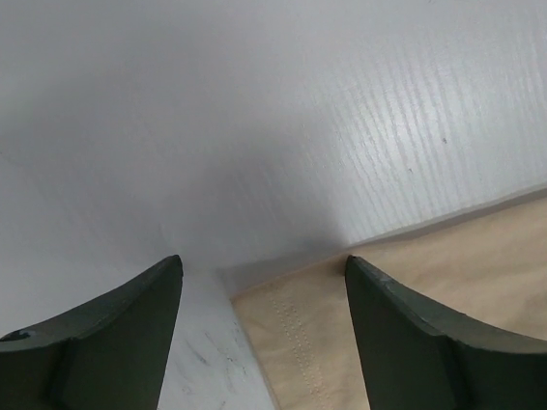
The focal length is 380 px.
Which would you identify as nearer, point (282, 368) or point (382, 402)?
point (382, 402)

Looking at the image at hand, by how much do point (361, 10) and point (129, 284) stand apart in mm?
117

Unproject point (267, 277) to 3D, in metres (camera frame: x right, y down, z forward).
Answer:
(-0.003, 0.030, 0.153)

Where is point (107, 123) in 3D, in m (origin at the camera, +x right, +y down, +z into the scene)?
(-0.060, -0.029, 0.134)

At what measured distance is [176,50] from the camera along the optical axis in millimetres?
129

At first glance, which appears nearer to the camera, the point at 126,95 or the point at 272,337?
the point at 126,95

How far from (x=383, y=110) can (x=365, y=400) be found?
13.2cm

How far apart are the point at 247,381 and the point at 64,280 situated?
9.1 cm

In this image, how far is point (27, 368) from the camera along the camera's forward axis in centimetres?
5.2

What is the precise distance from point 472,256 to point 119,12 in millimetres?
162

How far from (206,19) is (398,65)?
0.07 metres

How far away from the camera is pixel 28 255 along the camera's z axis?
145mm

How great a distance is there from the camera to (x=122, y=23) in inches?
4.97

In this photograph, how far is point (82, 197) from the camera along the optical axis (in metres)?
0.14

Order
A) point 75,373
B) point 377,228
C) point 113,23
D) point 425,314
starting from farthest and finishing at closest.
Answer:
1. point 377,228
2. point 113,23
3. point 425,314
4. point 75,373

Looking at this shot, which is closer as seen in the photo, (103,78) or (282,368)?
(103,78)

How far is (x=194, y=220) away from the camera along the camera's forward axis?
0.477 feet

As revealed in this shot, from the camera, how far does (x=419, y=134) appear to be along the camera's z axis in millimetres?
142

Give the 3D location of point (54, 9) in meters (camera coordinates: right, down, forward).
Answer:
(-0.073, -0.065, 0.124)

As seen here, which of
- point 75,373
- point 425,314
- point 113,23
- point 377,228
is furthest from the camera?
point 377,228

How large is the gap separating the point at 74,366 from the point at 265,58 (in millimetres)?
109

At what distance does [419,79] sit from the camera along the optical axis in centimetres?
13.7

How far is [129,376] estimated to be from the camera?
89 mm
